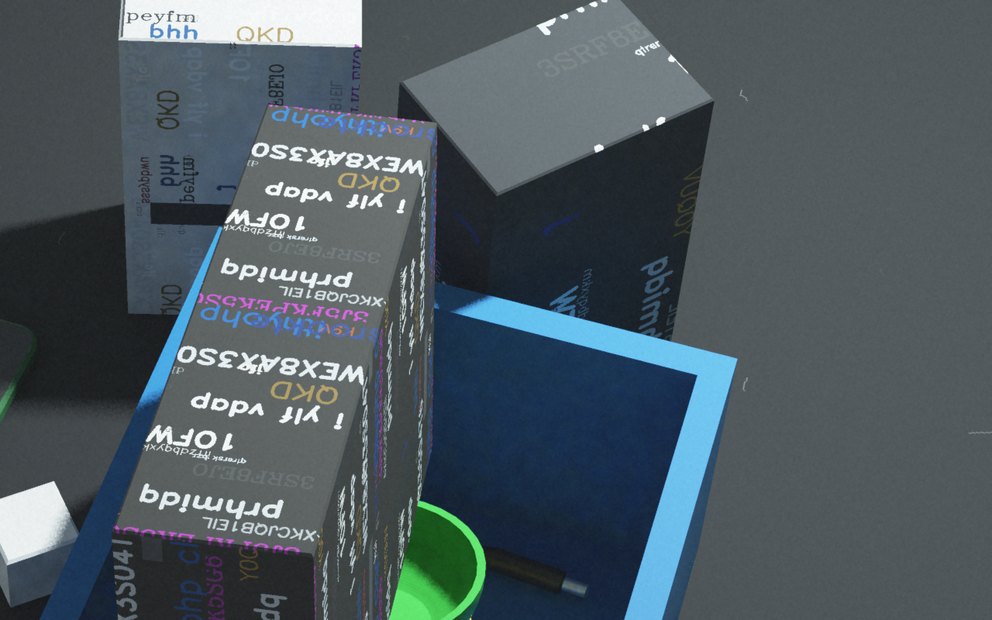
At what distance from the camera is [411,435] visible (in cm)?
104.5

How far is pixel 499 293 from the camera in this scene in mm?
1130

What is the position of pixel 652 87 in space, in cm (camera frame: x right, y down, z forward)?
(5.9, -8.3, 112.4)

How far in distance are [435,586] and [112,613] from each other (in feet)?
0.390

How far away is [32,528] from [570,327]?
0.220m

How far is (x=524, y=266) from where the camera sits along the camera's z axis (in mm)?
1127

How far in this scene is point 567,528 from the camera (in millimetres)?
1184

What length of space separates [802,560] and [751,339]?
0.115 metres

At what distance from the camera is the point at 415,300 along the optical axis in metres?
1.011

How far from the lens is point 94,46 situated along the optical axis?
135.0 cm

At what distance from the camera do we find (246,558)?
855 mm

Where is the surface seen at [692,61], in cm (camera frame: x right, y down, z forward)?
(9.0, -11.4, 137.0)

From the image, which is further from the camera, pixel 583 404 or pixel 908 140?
pixel 908 140

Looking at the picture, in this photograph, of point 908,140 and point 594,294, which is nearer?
point 594,294

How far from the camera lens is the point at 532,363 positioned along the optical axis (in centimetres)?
111.4

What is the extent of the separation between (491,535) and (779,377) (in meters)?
0.150

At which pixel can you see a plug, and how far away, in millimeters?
(532, 572), 1165 millimeters

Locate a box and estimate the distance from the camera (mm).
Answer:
[296, 387], 906 mm
